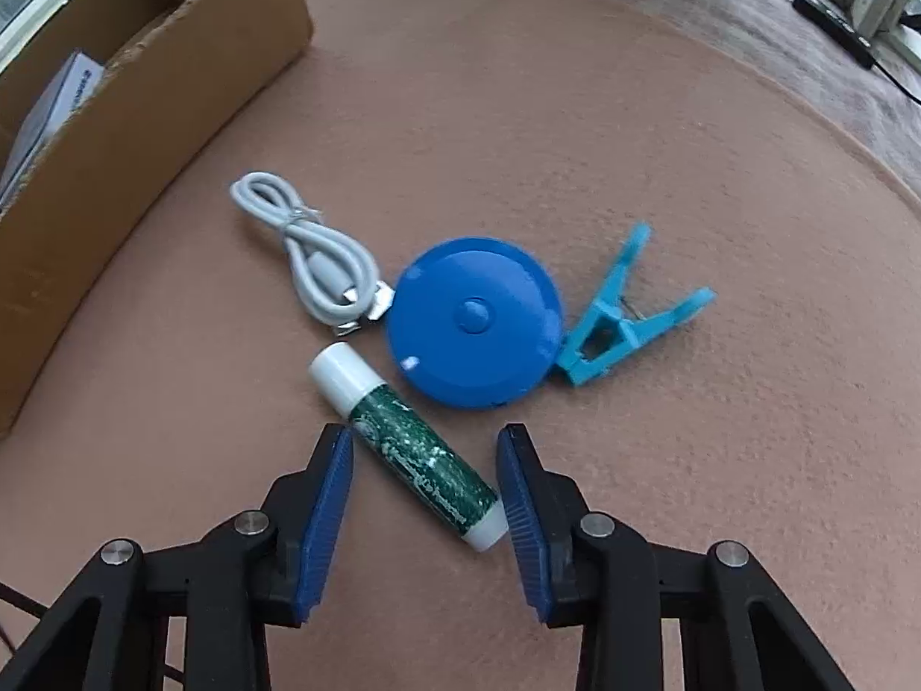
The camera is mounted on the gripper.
If the photo were flipped vertically, which side would the light blue plastic clothes peg be on, right or left?
Right.
If a grasp were aimed at the exact centre of this view, on which side of the gripper would the light blue plastic clothes peg be, right or left?
Right.
